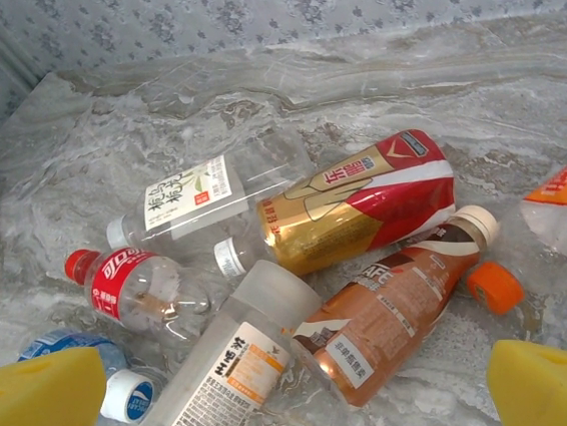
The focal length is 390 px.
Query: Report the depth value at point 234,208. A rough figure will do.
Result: In this image, the depth of point 234,208 is roughly 13in.
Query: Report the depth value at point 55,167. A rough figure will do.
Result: In this image, the depth of point 55,167 is roughly 20in.
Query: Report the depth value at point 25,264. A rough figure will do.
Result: In this image, the depth of point 25,264 is roughly 17in.
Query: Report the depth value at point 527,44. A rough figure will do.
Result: In this image, the depth of point 527,44 is roughly 16in.
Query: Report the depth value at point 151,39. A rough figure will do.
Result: In this image, the depth of point 151,39 is roughly 24in.
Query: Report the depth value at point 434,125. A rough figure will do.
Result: In this image, the depth of point 434,125 is roughly 15in.
